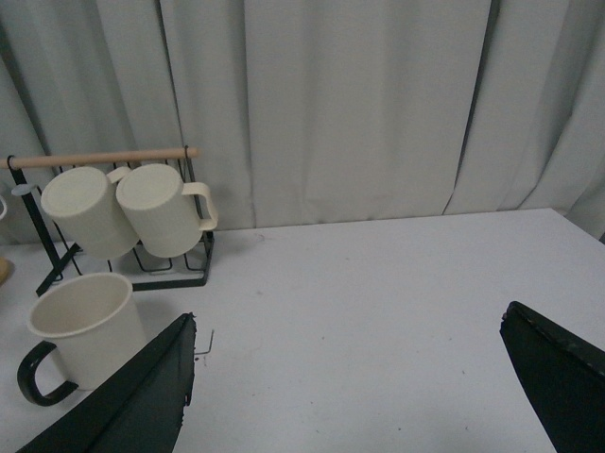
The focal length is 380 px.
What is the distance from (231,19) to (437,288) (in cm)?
43.1

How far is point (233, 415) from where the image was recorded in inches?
13.98

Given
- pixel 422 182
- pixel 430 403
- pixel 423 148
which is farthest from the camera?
pixel 422 182

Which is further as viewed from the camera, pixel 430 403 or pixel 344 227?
pixel 344 227

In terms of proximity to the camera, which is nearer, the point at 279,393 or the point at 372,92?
the point at 279,393

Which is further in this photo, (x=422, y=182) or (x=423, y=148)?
(x=422, y=182)

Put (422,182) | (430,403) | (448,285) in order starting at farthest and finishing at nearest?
(422,182) > (448,285) > (430,403)

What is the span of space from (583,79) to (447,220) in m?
0.278

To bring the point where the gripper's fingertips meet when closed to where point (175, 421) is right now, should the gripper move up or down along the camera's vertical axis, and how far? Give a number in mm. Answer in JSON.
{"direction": "down", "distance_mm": 23}

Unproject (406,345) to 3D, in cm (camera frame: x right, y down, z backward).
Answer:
(11.6, 13.0, -42.3)

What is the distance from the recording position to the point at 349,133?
549 mm

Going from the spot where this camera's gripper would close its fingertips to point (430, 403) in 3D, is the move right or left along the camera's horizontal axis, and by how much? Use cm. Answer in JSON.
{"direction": "right", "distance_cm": 11.5}

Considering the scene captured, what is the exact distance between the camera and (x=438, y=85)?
51.6 centimetres

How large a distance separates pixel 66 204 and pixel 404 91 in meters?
0.447

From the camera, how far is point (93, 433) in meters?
0.064

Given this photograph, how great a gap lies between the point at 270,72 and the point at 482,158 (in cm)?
35.5

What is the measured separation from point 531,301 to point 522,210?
265 mm

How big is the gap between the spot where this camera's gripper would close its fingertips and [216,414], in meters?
0.312

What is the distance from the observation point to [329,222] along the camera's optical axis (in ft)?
2.148

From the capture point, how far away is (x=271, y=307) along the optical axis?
48.4 cm

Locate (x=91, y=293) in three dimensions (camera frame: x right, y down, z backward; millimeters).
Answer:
(-230, 67, -405)

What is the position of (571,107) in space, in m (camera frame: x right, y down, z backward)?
(0.407, -0.188, -0.565)

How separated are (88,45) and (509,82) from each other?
0.554 meters

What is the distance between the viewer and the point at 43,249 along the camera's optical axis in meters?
0.614

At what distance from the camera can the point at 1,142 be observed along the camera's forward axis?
1.674ft

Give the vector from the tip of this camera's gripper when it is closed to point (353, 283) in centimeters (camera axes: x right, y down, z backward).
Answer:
(6.1, 5.0, -41.9)

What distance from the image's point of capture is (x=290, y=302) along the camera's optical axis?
19.32 inches
